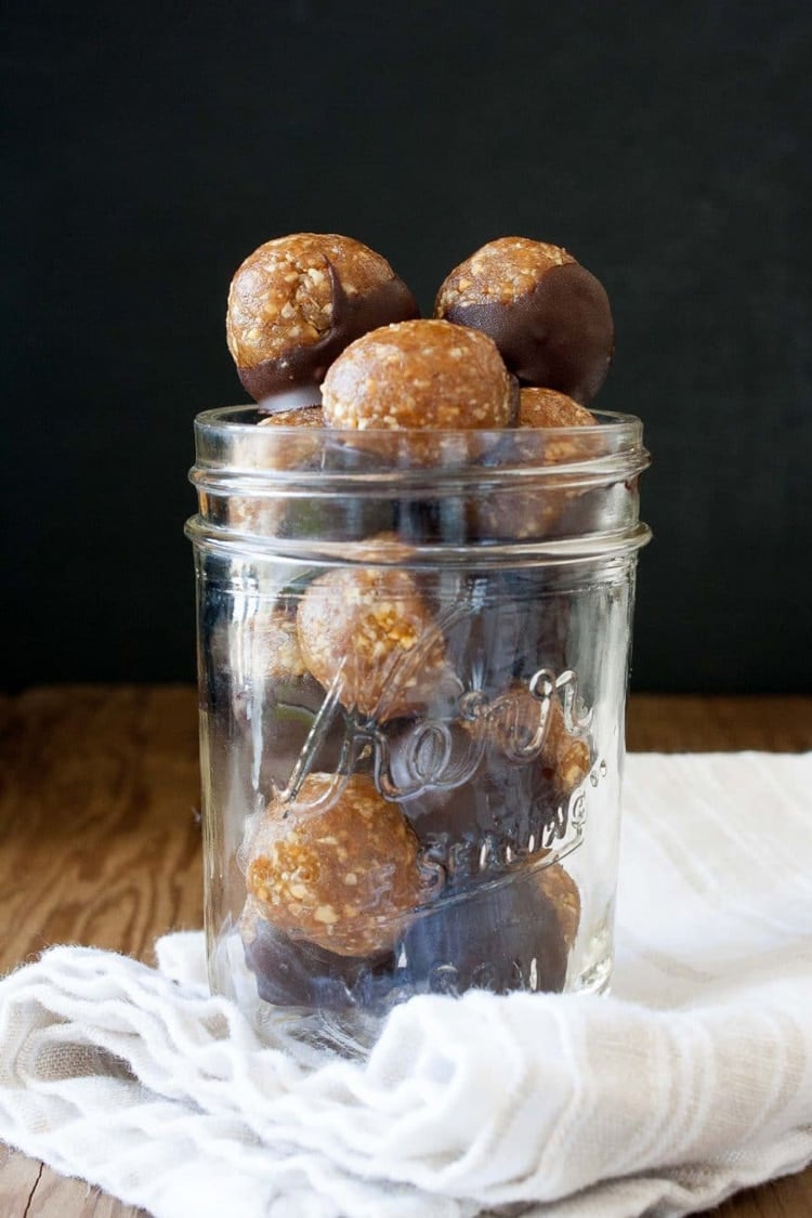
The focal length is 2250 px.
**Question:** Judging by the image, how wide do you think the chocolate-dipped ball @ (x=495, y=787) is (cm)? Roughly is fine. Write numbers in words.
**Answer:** four centimetres

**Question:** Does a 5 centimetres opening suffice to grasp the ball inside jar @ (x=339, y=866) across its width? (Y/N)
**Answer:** Y

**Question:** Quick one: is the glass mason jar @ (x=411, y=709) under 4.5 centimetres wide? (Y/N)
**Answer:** N

